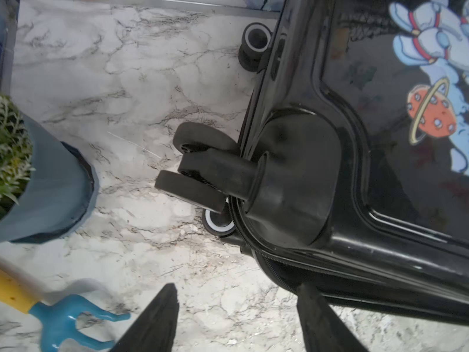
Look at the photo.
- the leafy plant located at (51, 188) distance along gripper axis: 4.3 in
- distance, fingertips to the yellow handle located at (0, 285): 12.4 in
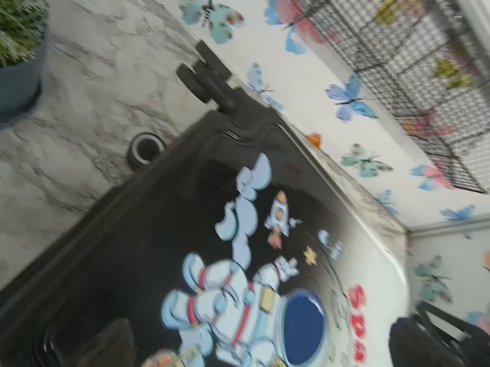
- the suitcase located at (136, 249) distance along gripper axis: 3.7 in
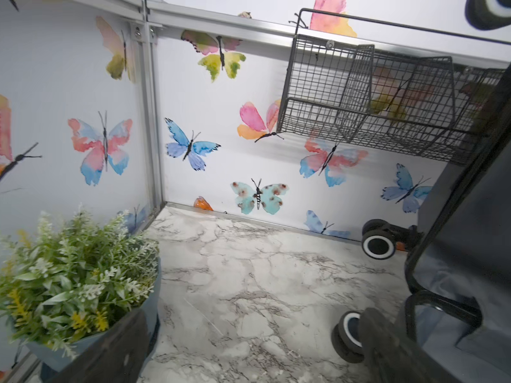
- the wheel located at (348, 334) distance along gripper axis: 5.0 in
